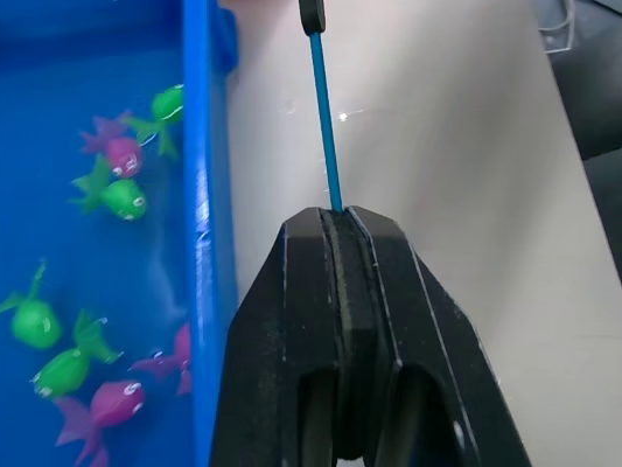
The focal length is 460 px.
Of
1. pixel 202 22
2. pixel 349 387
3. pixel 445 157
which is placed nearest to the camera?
pixel 349 387

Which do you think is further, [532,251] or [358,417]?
[532,251]

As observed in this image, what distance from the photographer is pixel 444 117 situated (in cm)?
24.9

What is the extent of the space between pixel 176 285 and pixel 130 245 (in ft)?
0.097

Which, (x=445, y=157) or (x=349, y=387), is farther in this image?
(x=445, y=157)

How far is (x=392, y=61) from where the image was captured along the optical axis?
262 millimetres

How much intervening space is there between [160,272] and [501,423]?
0.180 metres

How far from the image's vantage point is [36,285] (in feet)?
0.681

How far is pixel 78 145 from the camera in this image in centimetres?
23.0

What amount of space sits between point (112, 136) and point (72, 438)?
0.457ft

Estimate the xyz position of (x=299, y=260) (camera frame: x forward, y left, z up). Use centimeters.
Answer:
(6.9, 0.2, -0.4)

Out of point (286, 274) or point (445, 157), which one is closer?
point (286, 274)

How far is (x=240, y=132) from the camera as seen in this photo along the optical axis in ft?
0.794

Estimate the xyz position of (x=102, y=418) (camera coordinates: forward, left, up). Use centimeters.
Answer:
(18.5, 8.4, -7.5)

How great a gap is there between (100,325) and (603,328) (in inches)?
9.00

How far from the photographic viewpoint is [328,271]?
67 millimetres

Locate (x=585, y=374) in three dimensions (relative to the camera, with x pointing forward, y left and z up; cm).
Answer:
(20.7, -12.4, -6.4)

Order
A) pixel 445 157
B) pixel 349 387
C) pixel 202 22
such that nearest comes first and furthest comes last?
pixel 349 387, pixel 202 22, pixel 445 157

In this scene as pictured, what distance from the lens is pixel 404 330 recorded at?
59 millimetres

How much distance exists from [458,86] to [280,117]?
0.332ft

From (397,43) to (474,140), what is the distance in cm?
7.5

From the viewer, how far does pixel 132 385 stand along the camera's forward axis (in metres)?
0.190

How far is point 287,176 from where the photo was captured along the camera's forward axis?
0.775 ft
